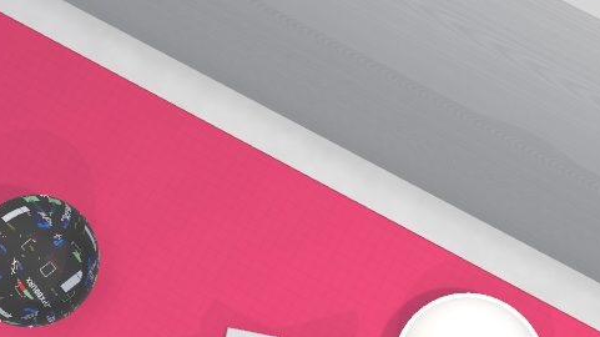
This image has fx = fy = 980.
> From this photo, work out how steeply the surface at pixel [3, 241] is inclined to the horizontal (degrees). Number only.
62
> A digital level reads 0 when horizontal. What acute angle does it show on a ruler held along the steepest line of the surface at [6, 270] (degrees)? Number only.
57
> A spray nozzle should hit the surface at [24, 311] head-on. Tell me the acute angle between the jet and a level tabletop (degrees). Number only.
28
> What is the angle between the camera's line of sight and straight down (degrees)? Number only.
14
